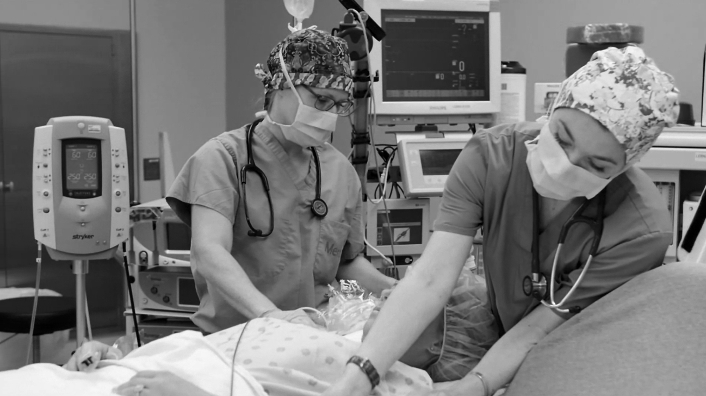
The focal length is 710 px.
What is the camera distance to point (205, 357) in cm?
131

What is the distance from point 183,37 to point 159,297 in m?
2.14

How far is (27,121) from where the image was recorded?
3.72 meters

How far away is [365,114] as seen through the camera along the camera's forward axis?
2.29 m

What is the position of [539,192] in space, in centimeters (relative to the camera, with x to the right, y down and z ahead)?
(37, -1, 139)

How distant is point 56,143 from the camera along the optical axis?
2.34m

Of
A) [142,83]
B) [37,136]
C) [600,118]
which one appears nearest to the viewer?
[600,118]

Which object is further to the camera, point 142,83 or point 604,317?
point 142,83

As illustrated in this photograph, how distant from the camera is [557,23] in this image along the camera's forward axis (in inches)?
135

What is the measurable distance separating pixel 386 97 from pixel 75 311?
160cm

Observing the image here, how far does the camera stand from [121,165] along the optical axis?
243 centimetres

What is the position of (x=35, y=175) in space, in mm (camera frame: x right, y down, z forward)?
(-1046, -73, 2332)

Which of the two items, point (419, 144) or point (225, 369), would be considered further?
point (419, 144)

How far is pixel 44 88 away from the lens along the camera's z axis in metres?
3.76

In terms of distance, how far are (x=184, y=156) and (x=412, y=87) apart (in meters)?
2.09

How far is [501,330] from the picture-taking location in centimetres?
154

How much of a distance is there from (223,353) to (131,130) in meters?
2.90

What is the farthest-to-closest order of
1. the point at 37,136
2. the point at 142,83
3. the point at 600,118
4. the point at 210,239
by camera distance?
1. the point at 142,83
2. the point at 37,136
3. the point at 210,239
4. the point at 600,118

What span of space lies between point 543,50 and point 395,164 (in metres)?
1.00

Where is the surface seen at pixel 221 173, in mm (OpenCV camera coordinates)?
(-336, -63, 1810)

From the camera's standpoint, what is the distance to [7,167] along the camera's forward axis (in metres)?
3.69

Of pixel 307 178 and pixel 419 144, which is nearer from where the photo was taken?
pixel 307 178

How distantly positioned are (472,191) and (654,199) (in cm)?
35
